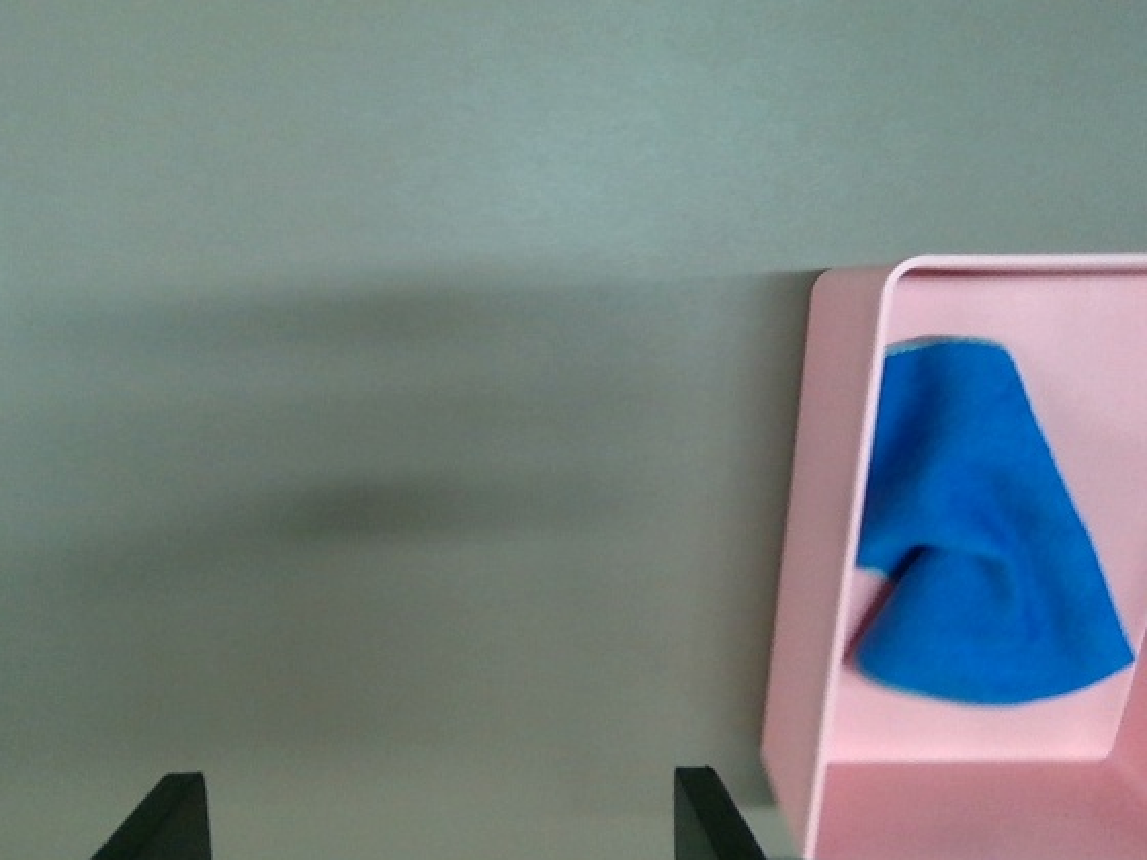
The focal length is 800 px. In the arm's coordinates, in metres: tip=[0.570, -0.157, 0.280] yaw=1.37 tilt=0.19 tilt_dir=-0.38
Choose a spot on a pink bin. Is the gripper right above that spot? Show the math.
Pink bin: pixel (930, 797)
Going straight down, the gripper lands at: (488, 444)
Gap right in the image ≈ 0.263 m
Gap up in the image ≈ -0.214 m
Image right, in the arm's axes = (cos(yaw), sin(yaw)) = (cos(1.37), sin(1.37)) = (0.199, 0.980)
Image up, in the arm's axes = (-sin(yaw), cos(yaw)) = (-0.980, 0.199)
Move = gap right × image right + gap up × image up = 0.263 × (0.199, 0.980) + (-0.214) × (-0.980, 0.199) = (0.262, 0.215) m
Target = tip + move = (0.570, -0.157) + (0.262, 0.215) = (0.832, 0.058) m
Distance to move = √(0.262² + 0.215²) = 0.339 m
Lined up (within 0.02 m)? 0.339 ≥ 0.02, so no
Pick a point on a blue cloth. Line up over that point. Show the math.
Blue cloth: pixel (998, 613)
Going straight down, the gripper lands at: (488, 444)
Gap right in the image ≈ 0.266 m
Gap up in the image ≈ -0.080 m
Image right, in the arm's axes = (cos(yaw), sin(yaw)) = (cos(1.37), sin(1.37)) = (0.199, 0.980)
Image up, in the arm's axes = (-sin(yaw), cos(yaw)) = (-0.980, 0.199)
Move = gap right × image right + gap up × image up = 0.266 × (0.199, 0.980) + (-0.080) × (-0.980, 0.199) = (0.131, 0.245) m
Target = tip + move = (0.570, -0.157) + (0.131, 0.245) = (0.701, 0.088) m
Distance to move = √(0.131² + 0.245²) = 0.278 m
Lined up already (within 0.02 m)? 0.278 ≥ 0.02, so no
